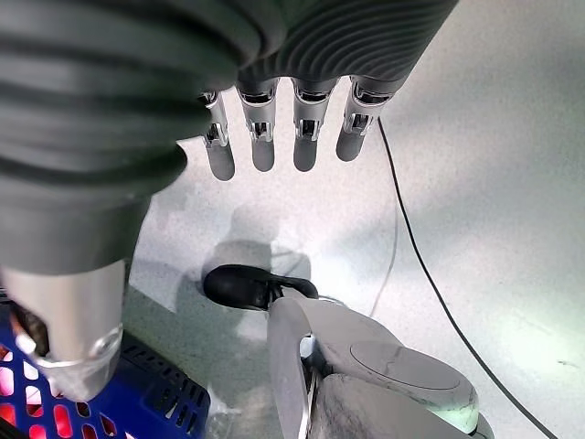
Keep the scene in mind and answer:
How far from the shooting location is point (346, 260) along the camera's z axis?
1.765 ft

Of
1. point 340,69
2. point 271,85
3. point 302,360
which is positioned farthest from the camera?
point 302,360

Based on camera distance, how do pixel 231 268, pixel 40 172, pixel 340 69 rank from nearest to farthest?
pixel 40 172 < pixel 340 69 < pixel 231 268

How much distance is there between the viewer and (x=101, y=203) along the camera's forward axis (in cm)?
4.4

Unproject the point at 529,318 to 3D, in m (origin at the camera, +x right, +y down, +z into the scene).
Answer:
(0.473, 0.161, 0.544)

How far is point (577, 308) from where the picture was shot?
0.546m

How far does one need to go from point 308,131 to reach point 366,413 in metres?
0.139

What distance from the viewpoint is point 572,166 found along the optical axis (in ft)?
1.776

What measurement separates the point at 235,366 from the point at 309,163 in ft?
1.456

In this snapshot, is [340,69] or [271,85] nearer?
[340,69]

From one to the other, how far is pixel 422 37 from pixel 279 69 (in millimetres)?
36

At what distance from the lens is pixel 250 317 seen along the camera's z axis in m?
0.521

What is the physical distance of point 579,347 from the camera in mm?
550

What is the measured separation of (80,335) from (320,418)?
13.1 centimetres

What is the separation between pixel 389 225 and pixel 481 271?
190mm

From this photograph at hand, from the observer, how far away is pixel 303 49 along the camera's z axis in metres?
0.066

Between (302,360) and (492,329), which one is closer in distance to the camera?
(302,360)

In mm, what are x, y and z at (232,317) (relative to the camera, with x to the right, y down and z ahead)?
(-81, 152, 520)

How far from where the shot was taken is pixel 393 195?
534 millimetres

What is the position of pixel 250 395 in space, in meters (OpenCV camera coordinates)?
(-0.048, 0.290, 0.519)

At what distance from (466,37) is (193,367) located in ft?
2.541

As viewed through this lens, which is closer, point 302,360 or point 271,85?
point 271,85

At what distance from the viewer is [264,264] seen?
53.2 cm
